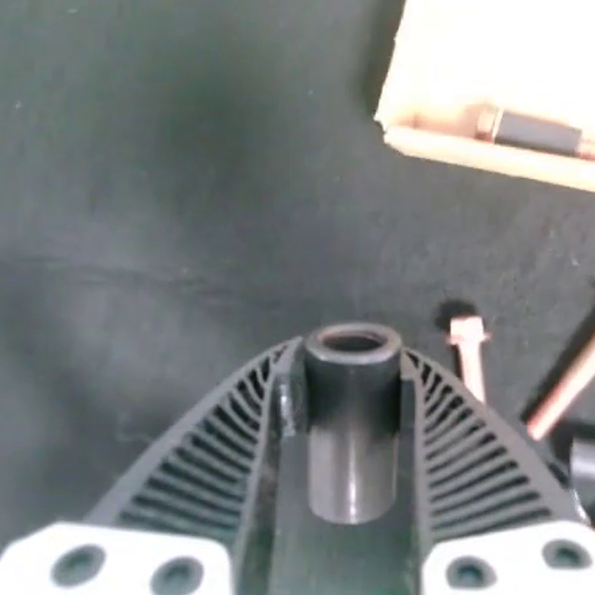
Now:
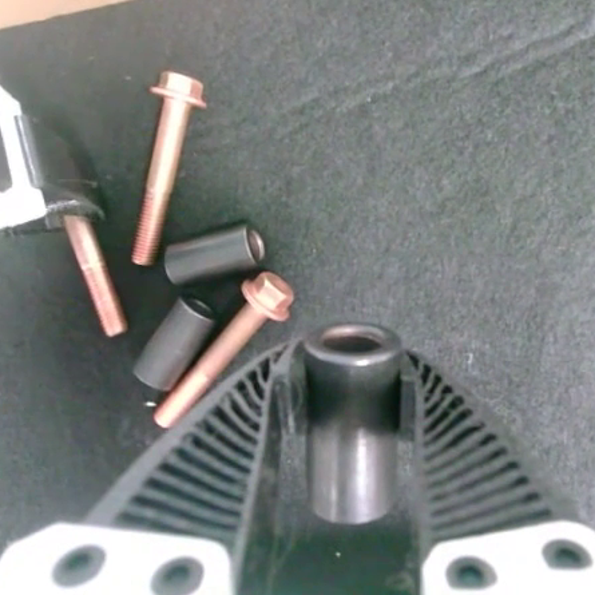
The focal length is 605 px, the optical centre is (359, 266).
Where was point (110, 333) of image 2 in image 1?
hidden
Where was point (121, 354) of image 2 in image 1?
hidden
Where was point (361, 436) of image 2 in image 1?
moved
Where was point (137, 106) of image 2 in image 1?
[571, 290]
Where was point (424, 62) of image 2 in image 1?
out of view
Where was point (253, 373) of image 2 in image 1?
on the gripper
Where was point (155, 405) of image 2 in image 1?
hidden
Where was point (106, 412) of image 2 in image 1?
hidden
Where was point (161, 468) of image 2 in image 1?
on the gripper
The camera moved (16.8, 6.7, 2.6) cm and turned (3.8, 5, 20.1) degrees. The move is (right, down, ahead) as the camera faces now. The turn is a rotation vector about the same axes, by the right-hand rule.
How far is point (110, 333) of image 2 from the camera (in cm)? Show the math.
Same point in image 1: hidden, so can't triangulate
Estimated depth ~ 25.3 cm
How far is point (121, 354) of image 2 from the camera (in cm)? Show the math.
Same point in image 1: hidden, so can't triangulate
Estimated depth ~ 25.8 cm
